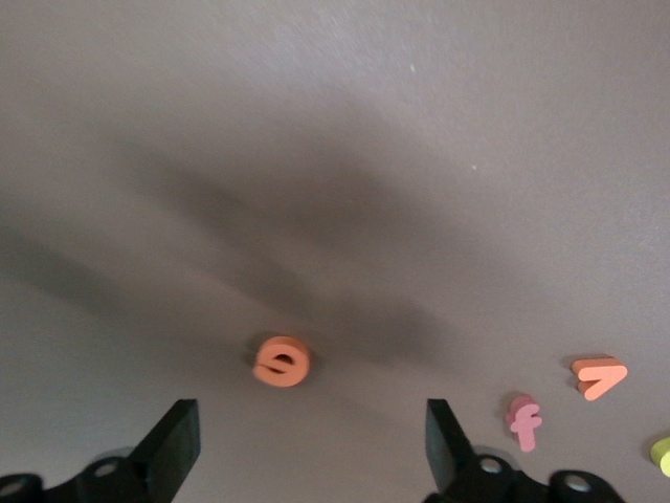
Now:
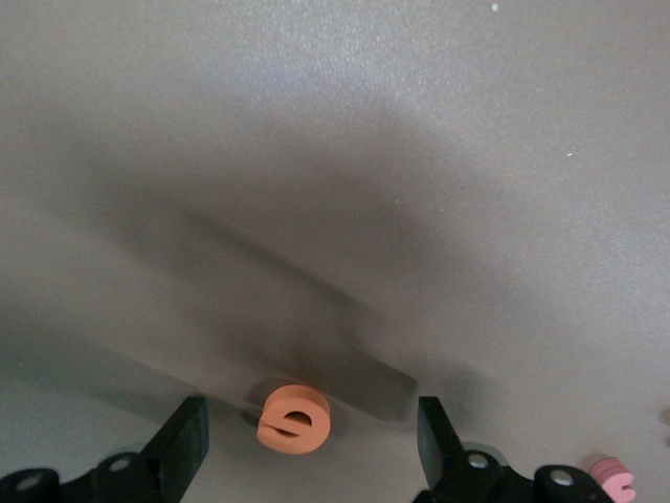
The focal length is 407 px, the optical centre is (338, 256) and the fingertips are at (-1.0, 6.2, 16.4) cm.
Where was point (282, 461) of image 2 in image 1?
[272, 390]
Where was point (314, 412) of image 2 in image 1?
[297, 356]
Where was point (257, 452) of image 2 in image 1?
[251, 382]
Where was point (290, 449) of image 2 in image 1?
[278, 382]
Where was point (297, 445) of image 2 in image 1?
[284, 380]
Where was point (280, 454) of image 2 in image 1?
[270, 386]
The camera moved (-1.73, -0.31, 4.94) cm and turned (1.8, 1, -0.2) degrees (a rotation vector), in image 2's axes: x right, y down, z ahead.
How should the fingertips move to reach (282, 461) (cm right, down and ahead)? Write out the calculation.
In image 1: (272, 390)
Lens distortion: small
Corrected for the turn = (272, 390) rotated by (-1.8, -1, 0.2) degrees = (263, 405)
Parallax in y = 405 - 461 = -56 px
Pixels from centre = 405 - 256 = 149 px
Depth = (focal length * move down - pixels from centre * move ahead) / parallax = (407 * (-0.31) - 149 * 4.94) / (-56) = (-126.17 - 736.06) / (-56) = -862.23 / (-56) = 15.4 cm
Right of the camera = (x - centre x) * depth / focal length = (282 - 338) * 15.4 / 407 = -2.1 cm
Down from the camera = (y - centre y) * depth / focal length = (461 - 256) * 15.4 / 407 = 7.8 cm
From the fingertips = (right, down, depth) - fingertips = (-2.1, 7.8, 15.4) - (-1.0, 6.2, 16.4) = (-1.1, 1.6, -1.0) cm
Between the fingers? maybe
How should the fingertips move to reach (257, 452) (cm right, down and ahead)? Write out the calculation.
In image 1: (251, 382)
Lens distortion: small
Corrected for the turn = (251, 382) rotated by (-1.8, -1, 0.2) degrees = (242, 396)
Parallax in y = 396 - 452 = -56 px
Pixels from centre = 396 - 256 = 140 px
Depth = (focal length * move down - pixels from centre * move ahead) / parallax = (407 * (-0.31) - 140 * 4.94) / (-56) = (-126.17 - 691.6) / (-56) = -817.77 / (-56) = 14.6 cm
Right of the camera = (x - centre x) * depth / focal length = (257 - 338) * 14.6 / 407 = -2.9 cm
Down from the camera = (y - centre y) * depth / focal length = (452 - 256) * 14.6 / 407 = 7.0 cm
From the fingertips = (right, down, depth) - fingertips = (-2.9, 7.0, 14.6) - (-1.0, 6.2, 16.4) = (-1.9, 0.8, -1.8) cm
Between the fingers? yes
